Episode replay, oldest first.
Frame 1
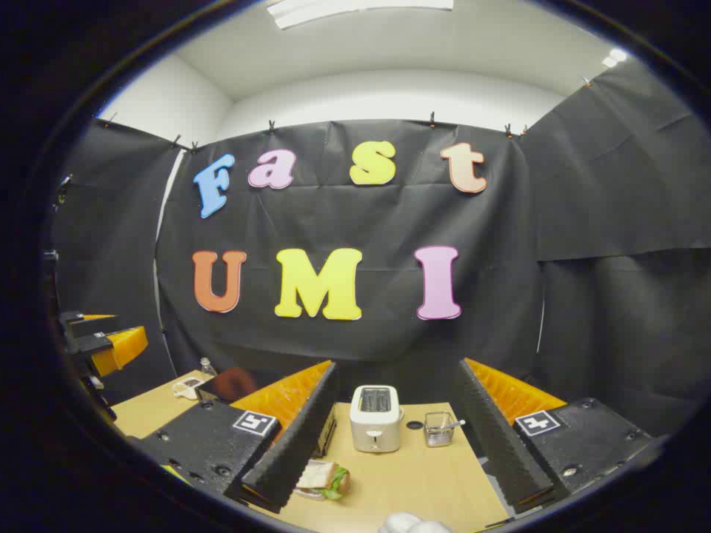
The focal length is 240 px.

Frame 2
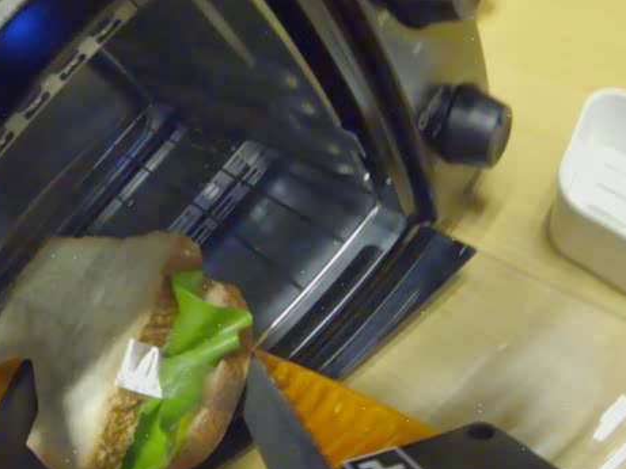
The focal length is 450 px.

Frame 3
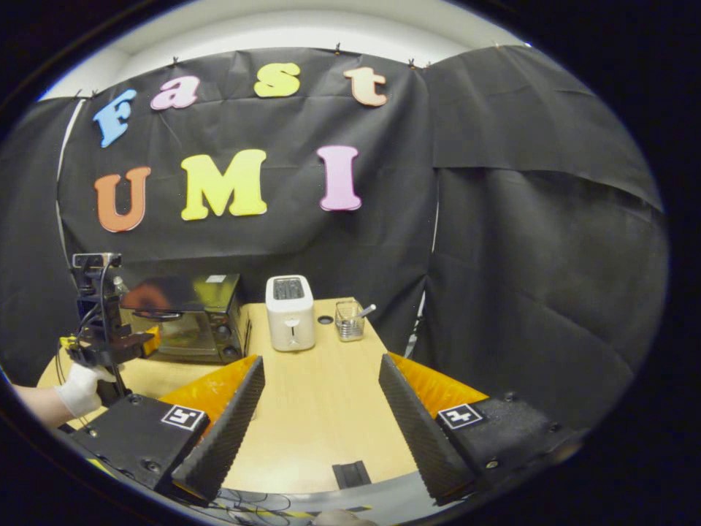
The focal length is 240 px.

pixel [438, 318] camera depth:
104.6 cm.
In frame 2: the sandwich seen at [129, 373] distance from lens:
10.9 cm.
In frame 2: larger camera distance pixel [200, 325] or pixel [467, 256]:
Pixel [467, 256].
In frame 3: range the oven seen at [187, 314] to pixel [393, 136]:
105.9 cm.
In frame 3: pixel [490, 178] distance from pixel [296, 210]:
74.6 cm.
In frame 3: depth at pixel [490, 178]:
65.2 cm.
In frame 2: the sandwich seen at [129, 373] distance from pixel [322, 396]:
5.8 cm.
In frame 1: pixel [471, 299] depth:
81.7 cm.
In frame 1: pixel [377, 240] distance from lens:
89.9 cm.
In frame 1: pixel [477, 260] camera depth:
82.1 cm.
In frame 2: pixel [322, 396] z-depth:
12.5 cm.
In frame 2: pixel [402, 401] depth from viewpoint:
18.6 cm.
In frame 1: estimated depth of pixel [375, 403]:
53.1 cm.
